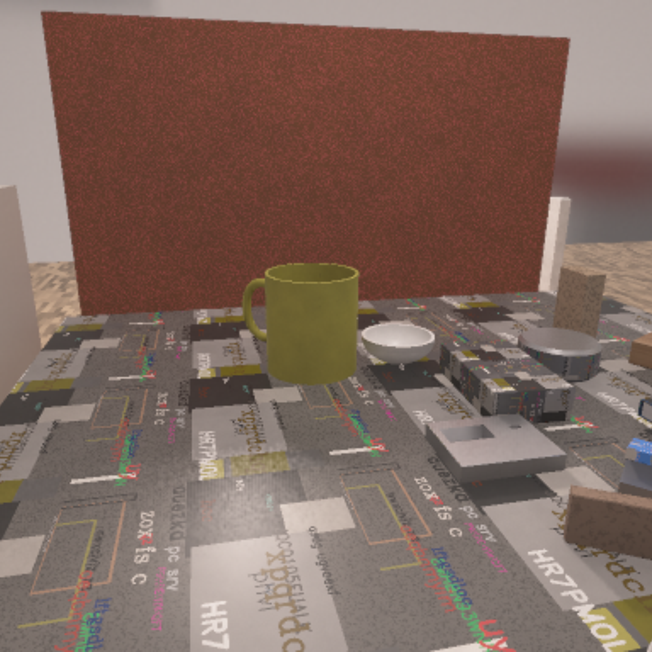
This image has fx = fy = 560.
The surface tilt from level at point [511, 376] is 0 deg.
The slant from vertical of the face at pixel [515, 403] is 0 deg.
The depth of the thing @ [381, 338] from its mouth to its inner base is 22 mm.
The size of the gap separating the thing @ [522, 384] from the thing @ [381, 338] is 14 mm.
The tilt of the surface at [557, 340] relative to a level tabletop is 1 deg.
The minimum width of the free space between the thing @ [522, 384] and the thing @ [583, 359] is 12 mm.
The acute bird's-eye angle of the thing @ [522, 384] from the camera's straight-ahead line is 10 deg.
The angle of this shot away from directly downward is 72 deg.
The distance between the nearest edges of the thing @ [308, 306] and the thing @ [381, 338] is 11 mm.
